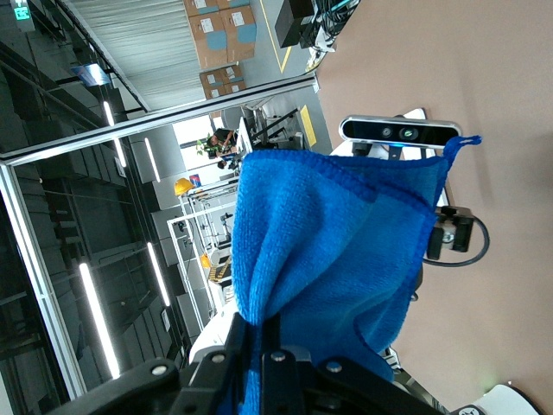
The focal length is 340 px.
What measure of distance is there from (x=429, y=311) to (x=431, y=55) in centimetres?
68.2

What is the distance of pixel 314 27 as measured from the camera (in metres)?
1.029

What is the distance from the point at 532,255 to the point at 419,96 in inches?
15.10

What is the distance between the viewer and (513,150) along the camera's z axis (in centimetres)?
53.6

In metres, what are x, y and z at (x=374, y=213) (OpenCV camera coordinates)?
(0.046, 0.002, 0.162)

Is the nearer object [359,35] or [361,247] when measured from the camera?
[361,247]

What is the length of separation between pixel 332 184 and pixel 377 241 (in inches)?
1.62

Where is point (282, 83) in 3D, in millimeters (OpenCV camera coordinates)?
(17, -480, 1276)

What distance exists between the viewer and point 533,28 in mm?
454

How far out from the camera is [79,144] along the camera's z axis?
1.316 metres

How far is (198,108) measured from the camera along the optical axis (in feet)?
4.458

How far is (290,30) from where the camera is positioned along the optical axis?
1.059m

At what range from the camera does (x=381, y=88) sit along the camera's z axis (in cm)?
86.6

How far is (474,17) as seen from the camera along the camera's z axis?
1.758 ft

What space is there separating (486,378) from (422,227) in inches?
32.96

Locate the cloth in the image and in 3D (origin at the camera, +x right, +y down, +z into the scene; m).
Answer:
(337,251), at (0.026, 0.019, 0.148)

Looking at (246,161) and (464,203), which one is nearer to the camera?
(246,161)
